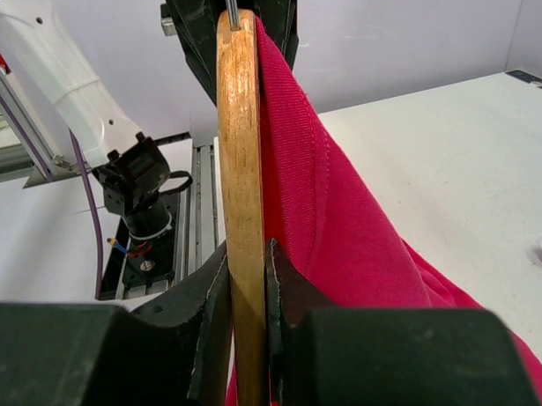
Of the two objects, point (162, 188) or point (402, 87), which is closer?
point (162, 188)

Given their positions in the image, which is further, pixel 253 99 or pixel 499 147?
pixel 499 147

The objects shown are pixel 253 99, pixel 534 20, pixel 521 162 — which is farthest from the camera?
pixel 534 20

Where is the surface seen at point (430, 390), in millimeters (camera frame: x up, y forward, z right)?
(-16, 29, 14)

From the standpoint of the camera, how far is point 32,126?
0.68 m

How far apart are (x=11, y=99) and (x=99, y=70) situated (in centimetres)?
16.5

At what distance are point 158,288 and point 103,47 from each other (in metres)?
0.49

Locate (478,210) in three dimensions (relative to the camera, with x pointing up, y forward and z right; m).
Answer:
(-0.009, 0.457, 0.276)

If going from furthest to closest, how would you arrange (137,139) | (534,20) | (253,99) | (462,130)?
(534,20) > (462,130) > (137,139) > (253,99)

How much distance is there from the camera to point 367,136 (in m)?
0.66

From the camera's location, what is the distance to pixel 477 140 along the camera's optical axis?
0.58 meters

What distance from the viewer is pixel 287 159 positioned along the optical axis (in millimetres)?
133

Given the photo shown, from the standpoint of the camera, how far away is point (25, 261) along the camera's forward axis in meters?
0.53

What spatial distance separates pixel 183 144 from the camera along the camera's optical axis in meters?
0.75

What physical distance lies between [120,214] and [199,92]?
1.218 ft

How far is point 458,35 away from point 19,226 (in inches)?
37.77

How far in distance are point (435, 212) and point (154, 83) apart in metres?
0.58

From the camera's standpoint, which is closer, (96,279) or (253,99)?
(253,99)

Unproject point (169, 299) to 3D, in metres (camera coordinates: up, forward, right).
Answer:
(-0.023, 0.081, -0.024)

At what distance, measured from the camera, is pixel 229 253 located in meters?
0.10

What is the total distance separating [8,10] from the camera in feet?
1.11

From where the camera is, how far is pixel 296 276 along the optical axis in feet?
0.33

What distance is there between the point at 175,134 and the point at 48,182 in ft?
0.95
